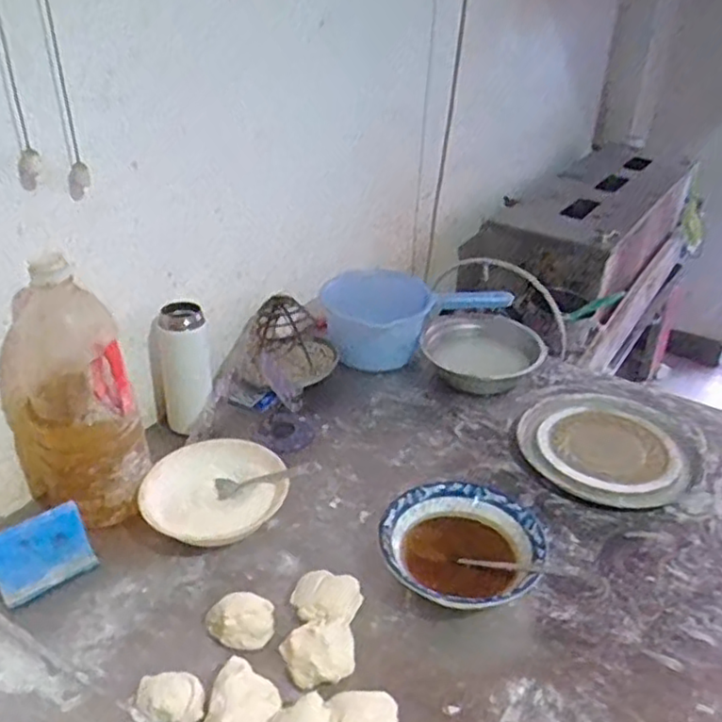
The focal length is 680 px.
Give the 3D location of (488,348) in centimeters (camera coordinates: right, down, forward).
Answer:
(22.5, -2.2, 119.3)

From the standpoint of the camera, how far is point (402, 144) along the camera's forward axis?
1331 millimetres

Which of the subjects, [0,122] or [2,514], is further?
[2,514]

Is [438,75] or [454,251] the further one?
[454,251]

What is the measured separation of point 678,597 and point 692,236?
6.944ft

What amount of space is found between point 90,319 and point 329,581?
0.368 meters

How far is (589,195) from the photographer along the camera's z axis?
189.2 cm

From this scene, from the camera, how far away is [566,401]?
1.075 m

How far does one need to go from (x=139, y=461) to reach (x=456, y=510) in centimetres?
38.2

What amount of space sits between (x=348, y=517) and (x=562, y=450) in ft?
1.116

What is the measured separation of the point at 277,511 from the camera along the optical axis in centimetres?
79.3

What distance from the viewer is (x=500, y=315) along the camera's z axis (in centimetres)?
117.6

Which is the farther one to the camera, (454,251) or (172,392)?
(454,251)

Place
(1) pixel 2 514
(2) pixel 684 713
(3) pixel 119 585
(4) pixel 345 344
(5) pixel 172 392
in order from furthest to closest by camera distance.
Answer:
(4) pixel 345 344 → (5) pixel 172 392 → (1) pixel 2 514 → (3) pixel 119 585 → (2) pixel 684 713

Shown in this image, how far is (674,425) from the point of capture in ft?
3.367

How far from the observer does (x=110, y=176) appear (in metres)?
0.792

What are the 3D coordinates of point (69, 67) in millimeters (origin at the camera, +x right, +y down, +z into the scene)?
(-305, -307, 710)

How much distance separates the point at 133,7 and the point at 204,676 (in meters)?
0.718

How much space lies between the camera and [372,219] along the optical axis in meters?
1.402

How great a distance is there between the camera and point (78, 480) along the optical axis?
2.540ft

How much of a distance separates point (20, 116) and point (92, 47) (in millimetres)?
114

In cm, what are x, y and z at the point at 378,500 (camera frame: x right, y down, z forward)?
(2.2, 17.8, 86.7)

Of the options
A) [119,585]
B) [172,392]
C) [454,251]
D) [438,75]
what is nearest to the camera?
[119,585]
